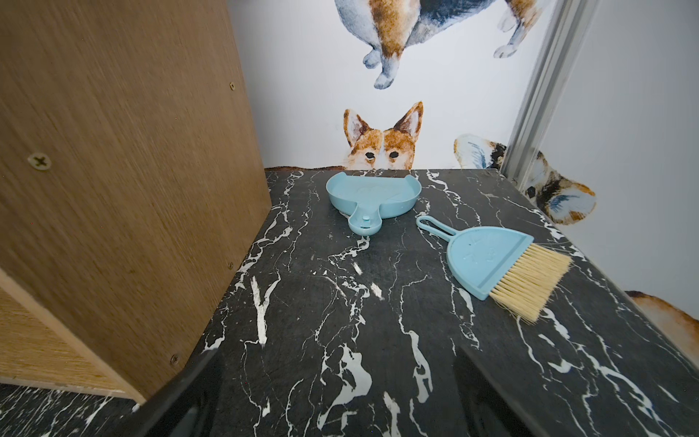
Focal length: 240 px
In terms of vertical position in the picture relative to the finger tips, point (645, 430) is further down.
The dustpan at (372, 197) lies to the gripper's right.
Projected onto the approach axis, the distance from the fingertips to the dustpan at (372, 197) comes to 28.7 centimetres.
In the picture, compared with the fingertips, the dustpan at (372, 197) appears higher.
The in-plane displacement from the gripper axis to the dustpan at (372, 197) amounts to 4.7 centimetres to the right and 4.9 centimetres down.
